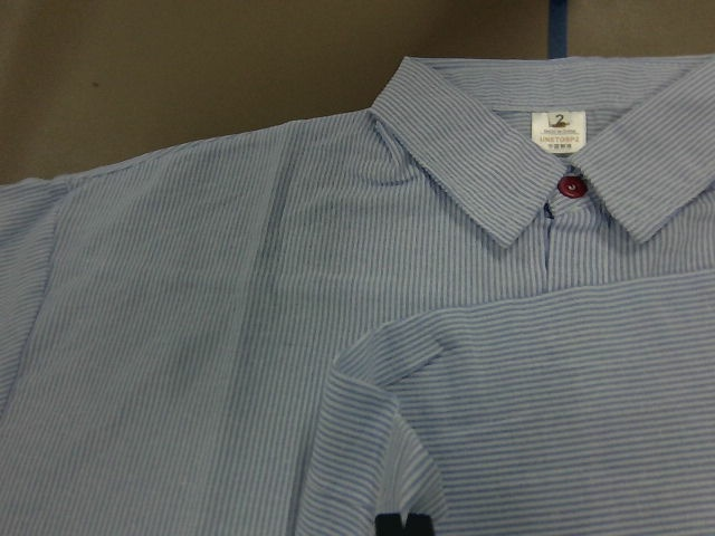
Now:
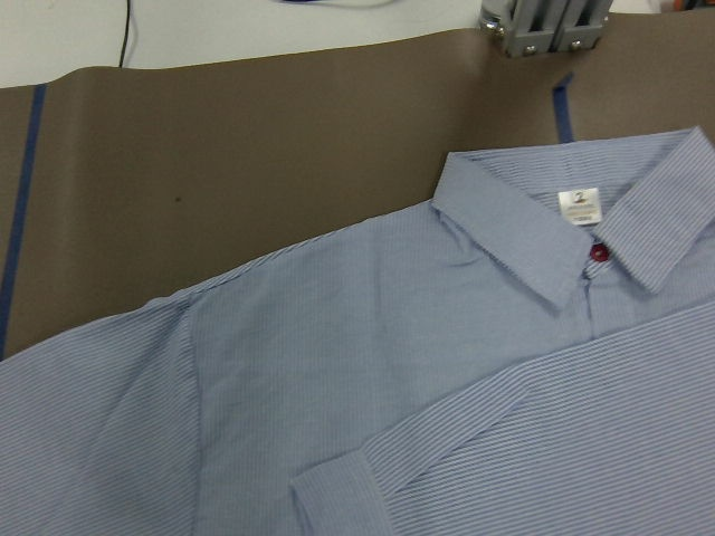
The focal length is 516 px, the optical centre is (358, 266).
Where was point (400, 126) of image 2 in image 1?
[359, 28]
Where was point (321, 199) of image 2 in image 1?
[247, 96]
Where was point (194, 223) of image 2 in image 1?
[103, 109]
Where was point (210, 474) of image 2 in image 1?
[26, 384]
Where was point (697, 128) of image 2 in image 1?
out of view
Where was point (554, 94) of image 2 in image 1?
[552, 7]
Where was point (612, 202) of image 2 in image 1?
[601, 128]
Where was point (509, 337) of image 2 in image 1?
[432, 277]
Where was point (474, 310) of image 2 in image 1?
[394, 239]
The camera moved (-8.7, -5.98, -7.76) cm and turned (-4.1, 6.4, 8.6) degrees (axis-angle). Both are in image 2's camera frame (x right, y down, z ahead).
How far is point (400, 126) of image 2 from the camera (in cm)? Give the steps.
Match in image 1: (359, 28)
Lens distortion: small
Without the rotation = (359, 28) rotated by (4.1, -6.4, -8.6) degrees = (260, -14)
Parallax in x = 260 - 400 = -140 px
Pixels from centre = 260 - 358 = -98 px
Depth = (focal length * move right - pixels from centre * move ahead) / parallax = (516 * (-8.7) - (-98) * (-7.76)) / (-140) = (-4489.2 - 760.48) / (-140) = -5249.68 / (-140) = 37.5 cm
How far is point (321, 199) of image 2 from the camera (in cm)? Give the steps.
Match in image 1: (247, 96)
Lens distortion: small
Without the rotation = (247, 96) rotated by (4.1, -6.4, -8.6) degrees = (152, 72)
Parallax in x = 152 - 321 = -169 px
Pixels from centre = 152 - 358 = -206 px
Depth = (focal length * move right - pixels from centre * move ahead) / parallax = (516 * (-8.7) - (-206) * (-7.76)) / (-169) = (-4489.2 - 1598.56) / (-169) = -6087.76 / (-169) = 36.0 cm
